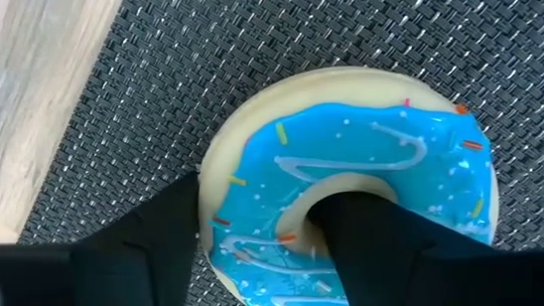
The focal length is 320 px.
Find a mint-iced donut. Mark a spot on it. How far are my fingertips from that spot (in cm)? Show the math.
Where the fingertips would meet: at (263, 187), depth ~ 11.0 cm
Mint-iced donut: at (348, 128), depth ~ 7.1 cm
Forward = object depth - fingertip depth = 7.1 - 11.0 = -3.9 cm
Right of the fingertips ~ 1.5 cm
Down from the fingertips ~ -2.0 cm
Distance = sqrt(forward**2 + right**2 + down**2) = sqrt((-3.9)**2 + 1.5**2 + (-2.0)**2) = 4.6 cm
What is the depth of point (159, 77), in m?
0.10
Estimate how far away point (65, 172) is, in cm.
11.6
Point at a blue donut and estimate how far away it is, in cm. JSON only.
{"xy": [406, 145], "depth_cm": 7.1}
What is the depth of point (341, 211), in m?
0.08
